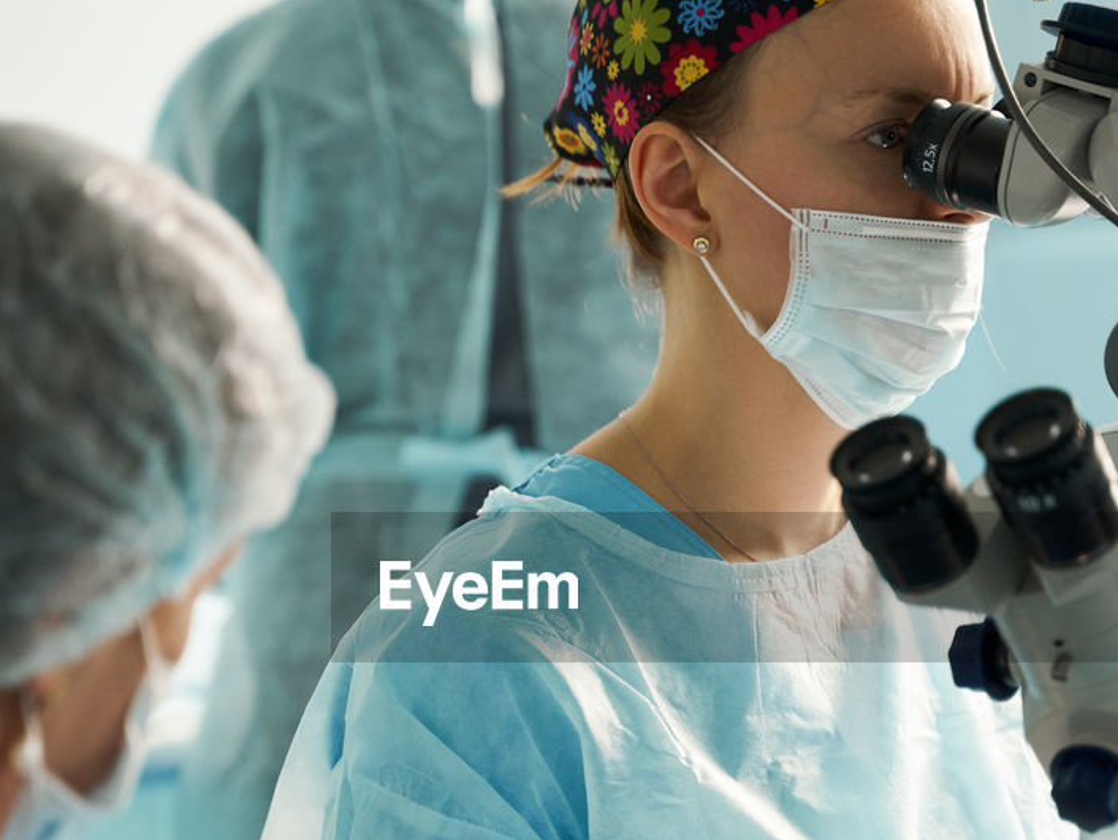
1. Before I do anything, I need to know how wide the microscope lens seen at (x=1049, y=476) is. Tell me briefly.
Looks like 4 cm.
2. camera to the surgical mask seen at (x=868, y=306) distance pls
Tell me briefly.
About 130 cm.
3. longest dimension the microscope lens seen at (x=1049, y=476)
Tell me briefly.
Somewhere around 7 cm.
4. What depth does the camera see the surgical gown seen at (x=390, y=320) at? Answer in a sentence.
It's 210 cm away.
